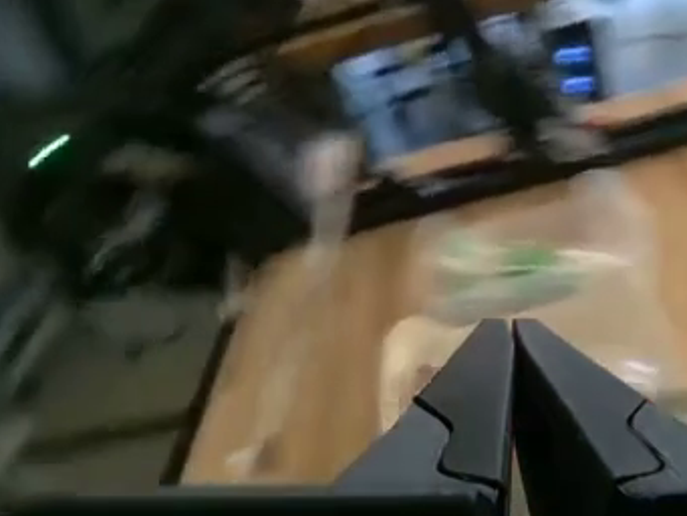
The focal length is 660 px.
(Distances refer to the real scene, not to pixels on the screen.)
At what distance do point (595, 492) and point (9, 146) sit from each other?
452mm

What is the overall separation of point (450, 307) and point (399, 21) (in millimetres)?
1273

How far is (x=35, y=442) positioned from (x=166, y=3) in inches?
85.22

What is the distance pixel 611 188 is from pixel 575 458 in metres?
0.546

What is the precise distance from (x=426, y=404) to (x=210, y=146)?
34.4 centimetres

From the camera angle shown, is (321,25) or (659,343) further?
(321,25)

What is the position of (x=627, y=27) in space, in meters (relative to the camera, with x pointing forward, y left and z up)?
(3.216, -1.483, 1.213)

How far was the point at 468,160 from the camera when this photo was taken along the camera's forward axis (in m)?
0.852

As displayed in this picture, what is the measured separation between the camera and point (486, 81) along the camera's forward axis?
69.5 centimetres

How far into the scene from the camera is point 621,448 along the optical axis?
0.062 m

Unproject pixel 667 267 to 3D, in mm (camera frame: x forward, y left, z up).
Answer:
(565, -298, -9)

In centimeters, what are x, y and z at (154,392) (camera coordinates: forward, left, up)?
(227.8, 59.5, -43.1)

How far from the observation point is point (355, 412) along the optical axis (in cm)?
57.5

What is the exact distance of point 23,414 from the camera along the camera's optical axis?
2472 mm

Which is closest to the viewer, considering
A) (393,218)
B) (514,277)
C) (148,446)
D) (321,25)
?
(514,277)

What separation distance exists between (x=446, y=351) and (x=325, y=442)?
0.425ft

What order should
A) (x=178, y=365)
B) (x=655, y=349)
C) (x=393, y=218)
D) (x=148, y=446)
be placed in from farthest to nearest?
(x=178, y=365)
(x=148, y=446)
(x=393, y=218)
(x=655, y=349)

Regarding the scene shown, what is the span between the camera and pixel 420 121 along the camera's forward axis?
2903 mm

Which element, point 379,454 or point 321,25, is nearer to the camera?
point 379,454

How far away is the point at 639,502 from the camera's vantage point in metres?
0.054

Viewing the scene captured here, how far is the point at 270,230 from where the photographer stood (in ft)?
1.316

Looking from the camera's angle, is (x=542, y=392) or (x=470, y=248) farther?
(x=470, y=248)

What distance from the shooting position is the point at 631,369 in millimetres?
394
